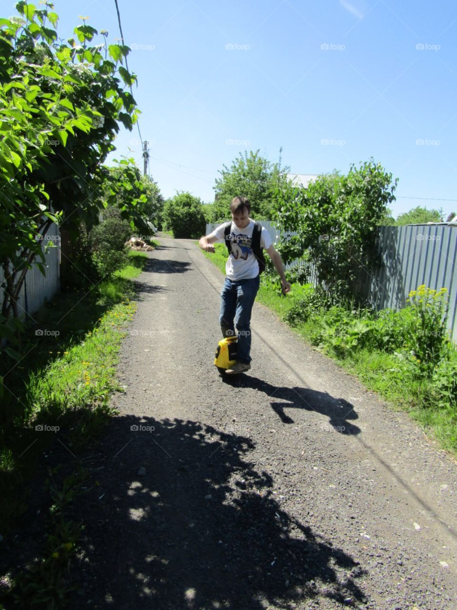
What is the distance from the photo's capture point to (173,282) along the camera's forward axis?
1345 centimetres

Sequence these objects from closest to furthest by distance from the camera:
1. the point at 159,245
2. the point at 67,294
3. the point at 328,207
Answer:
the point at 328,207, the point at 67,294, the point at 159,245

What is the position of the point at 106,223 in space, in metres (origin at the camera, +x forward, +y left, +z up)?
(13.49, 4.00, 2.67)

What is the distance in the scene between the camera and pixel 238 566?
2.26 m

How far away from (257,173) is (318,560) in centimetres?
2992

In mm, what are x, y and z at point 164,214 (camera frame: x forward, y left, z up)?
(48500, 7538, 10621)

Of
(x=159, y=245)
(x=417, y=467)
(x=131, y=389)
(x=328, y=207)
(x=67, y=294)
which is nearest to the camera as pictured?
(x=417, y=467)

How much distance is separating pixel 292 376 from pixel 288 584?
311cm

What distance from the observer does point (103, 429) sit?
3502 mm

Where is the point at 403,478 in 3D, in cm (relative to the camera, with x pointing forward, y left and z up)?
(321, -136, -135)

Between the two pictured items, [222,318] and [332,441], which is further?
[222,318]

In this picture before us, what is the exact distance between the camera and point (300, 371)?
5375 mm

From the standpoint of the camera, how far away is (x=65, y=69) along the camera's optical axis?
10.9ft

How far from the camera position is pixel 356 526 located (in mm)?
2625

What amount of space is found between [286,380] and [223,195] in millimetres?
27787

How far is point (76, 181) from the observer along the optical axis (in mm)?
3469

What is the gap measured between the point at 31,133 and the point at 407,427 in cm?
397

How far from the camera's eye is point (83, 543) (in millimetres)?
2322

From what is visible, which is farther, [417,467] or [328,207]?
[328,207]

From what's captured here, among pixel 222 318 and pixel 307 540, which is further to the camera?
pixel 222 318

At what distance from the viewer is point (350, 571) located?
2271mm

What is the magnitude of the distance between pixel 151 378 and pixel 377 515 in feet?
9.43

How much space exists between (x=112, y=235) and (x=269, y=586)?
42.1 feet
